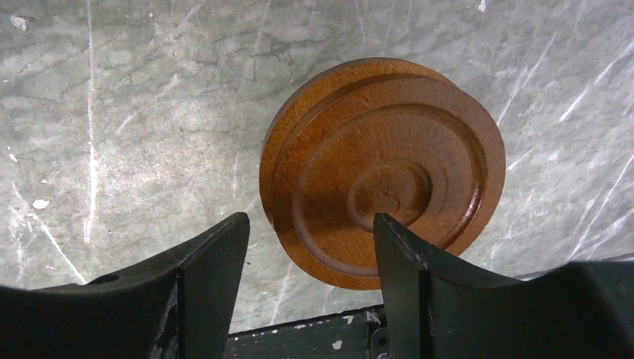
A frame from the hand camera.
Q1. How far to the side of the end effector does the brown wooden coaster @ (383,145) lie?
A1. right by 32 mm

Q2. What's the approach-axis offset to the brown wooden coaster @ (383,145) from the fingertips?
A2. roughly 18 mm

